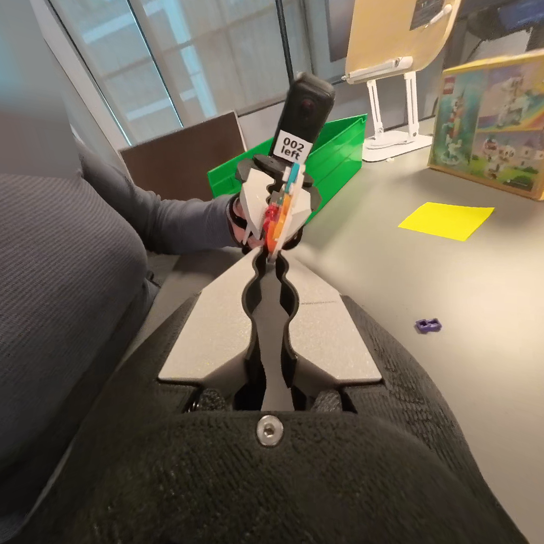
- Range to the yellow sheet at <447, 220>? No need to be exact.
- about 0.30 m
- Between the assembly at <279, 218> and the white stand at <391, 141>, how far is it? No need to be exact.
- about 0.62 m
- Is the white stand at <391, 141> less than 0.3 m from the camera?
- no
- Point <355, 464> and the assembly at <279, 218>: which of them is farther from the lens?
- the assembly at <279, 218>
- For this image, determine the depth of point <318, 25>. No need to be exact.
- about 2.16 m
- Check whether the distance from the camera to point <311, 93> exceeds 0.4 m.
- no
- please estimate depth for the toy box at <488, 126>
No need to be exact.
- about 0.30 m
